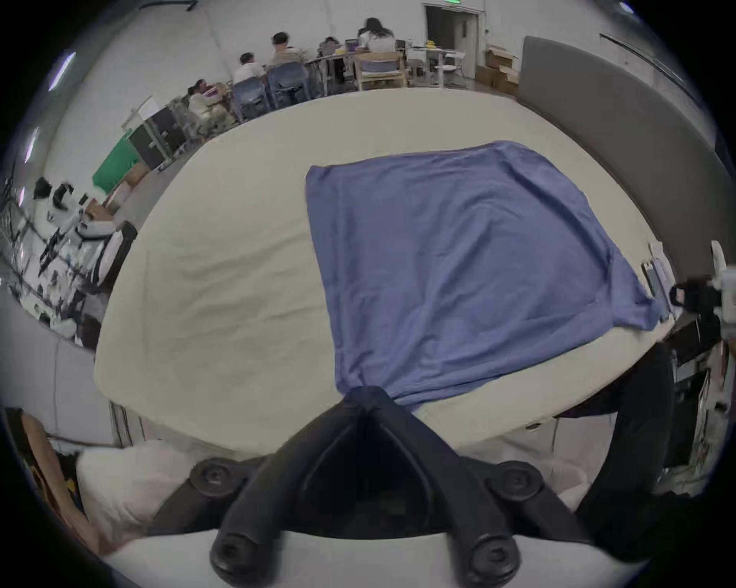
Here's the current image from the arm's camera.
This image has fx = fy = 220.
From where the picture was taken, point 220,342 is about 29.4 cm away.
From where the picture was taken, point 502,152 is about 39.4 cm away.
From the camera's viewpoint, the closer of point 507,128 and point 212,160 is point 507,128.
